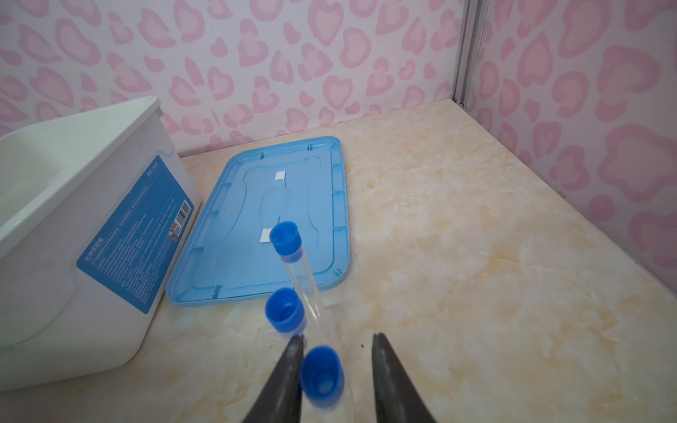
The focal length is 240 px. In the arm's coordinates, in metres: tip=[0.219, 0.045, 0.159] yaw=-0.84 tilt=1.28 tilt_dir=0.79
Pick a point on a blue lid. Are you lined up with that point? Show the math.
Blue lid: at (280, 182)
Where the gripper would land if lowered straight down: (334, 347)
Offset right in the picture ~ -0.128 m
Offset up in the picture ~ 0.317 m
Picture right, in the arm's axes = (cos(yaw), sin(yaw)) = (cos(-0.84), sin(-0.84)) = (0.667, -0.745)
Picture up, in the arm's axes = (-sin(yaw), cos(yaw)) = (0.745, 0.667)
Move = offset right * picture right + offset up * picture up = -0.128 * (0.667, -0.745) + 0.317 * (0.745, 0.667) = (0.151, 0.307) m
Goal = tip + move = (0.219, 0.045) + (0.151, 0.307) = (0.370, 0.352) m
Length of the move = sqrt(0.151**2 + 0.307**2) = 0.342 m
Lined up (within 0.02 m)? 0.342 >= 0.02, so no
